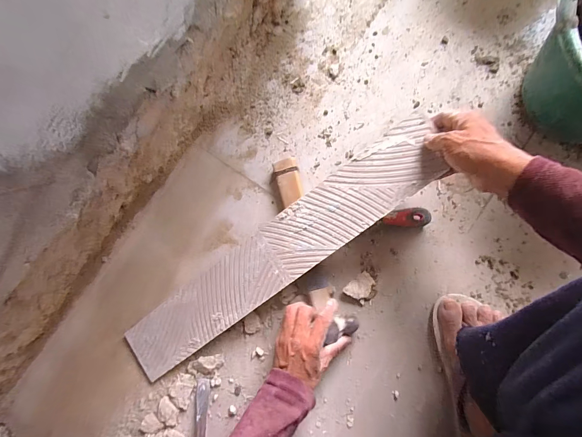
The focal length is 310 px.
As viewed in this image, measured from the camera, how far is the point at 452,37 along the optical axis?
20.78 inches

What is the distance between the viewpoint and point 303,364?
0.42 metres

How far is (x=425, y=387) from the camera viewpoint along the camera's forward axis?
471mm

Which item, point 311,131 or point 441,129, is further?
point 311,131

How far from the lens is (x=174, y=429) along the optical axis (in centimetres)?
49.4

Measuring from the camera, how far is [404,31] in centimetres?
54.0

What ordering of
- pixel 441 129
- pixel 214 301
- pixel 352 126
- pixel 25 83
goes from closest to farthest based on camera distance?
pixel 25 83 < pixel 441 129 < pixel 214 301 < pixel 352 126

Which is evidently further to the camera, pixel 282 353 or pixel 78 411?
pixel 78 411

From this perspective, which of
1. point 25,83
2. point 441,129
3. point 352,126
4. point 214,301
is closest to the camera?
point 25,83

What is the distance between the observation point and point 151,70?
36.9 cm

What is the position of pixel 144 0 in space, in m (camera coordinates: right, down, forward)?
(-0.149, -0.221, 0.312)

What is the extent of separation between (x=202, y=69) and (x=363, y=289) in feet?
1.42

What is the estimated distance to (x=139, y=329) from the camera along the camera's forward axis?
1.698 feet

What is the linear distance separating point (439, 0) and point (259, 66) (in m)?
0.34

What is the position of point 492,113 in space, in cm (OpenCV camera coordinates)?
(33.3, -17.3, 50.6)

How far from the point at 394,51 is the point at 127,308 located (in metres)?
0.65

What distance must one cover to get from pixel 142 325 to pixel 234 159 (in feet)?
1.07

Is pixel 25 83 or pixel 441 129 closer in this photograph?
pixel 25 83

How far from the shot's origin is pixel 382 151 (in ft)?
1.43

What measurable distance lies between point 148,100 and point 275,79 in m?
0.25

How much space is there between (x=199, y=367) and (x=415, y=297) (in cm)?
36.9

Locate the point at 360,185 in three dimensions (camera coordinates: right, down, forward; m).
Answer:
(0.100, -0.047, 0.442)

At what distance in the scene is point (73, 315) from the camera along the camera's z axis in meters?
0.54
